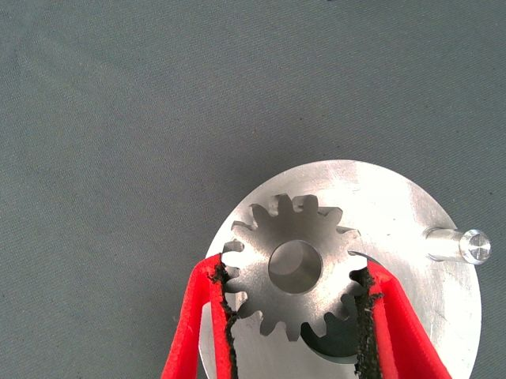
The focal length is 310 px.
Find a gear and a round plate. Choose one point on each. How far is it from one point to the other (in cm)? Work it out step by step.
Gear: pixel (269, 260), depth: about 8.6 cm
Round plate: pixel (382, 204), depth: about 13.9 cm
Difference in the image plane: about 5.5 cm
Depth difference = 13.9 - 8.6 = 5.3 cm
Distance = sqrt(difference in the image plane^2 + depth difference^2) = sqrt(5.5^2 + 5.3^2) = 7.6 cm
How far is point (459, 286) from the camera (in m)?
0.143
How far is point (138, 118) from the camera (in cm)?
14.0
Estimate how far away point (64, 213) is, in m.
0.131
